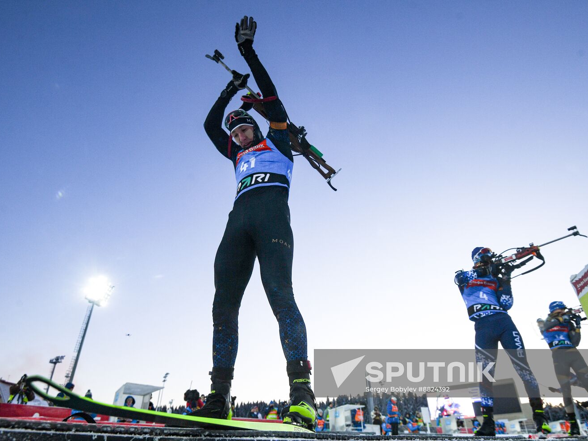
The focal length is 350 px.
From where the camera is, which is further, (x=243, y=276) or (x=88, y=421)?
(x=243, y=276)

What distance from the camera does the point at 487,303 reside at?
572 centimetres

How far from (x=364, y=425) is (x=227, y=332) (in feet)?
70.6

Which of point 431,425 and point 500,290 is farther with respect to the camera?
point 431,425

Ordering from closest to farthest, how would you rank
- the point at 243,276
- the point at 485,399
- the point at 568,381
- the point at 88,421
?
1. the point at 88,421
2. the point at 243,276
3. the point at 485,399
4. the point at 568,381

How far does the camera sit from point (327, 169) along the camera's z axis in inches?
224

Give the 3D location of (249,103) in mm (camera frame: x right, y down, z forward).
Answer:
(-509, -1336, 4019)

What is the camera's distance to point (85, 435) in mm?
1004

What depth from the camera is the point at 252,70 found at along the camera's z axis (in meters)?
3.32

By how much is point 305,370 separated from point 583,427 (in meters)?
13.1

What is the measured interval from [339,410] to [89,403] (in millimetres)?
20204

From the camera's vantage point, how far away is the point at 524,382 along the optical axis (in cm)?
513

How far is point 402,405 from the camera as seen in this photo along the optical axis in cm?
5005

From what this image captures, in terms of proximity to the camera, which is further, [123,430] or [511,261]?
[511,261]

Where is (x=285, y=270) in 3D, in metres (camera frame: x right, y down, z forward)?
(-0.07, 0.39, 2.77)

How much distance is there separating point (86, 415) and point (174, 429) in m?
0.44

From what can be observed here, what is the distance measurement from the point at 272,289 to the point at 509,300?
15.9 ft

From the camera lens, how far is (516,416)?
34532 millimetres

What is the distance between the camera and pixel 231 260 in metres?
2.97

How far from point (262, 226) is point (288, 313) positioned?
73 centimetres

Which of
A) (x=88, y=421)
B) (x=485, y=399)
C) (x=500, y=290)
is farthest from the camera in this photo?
(x=500, y=290)

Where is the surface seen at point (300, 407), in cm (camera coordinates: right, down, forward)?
(4, 113, 214)

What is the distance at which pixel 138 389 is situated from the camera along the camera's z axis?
1559 centimetres
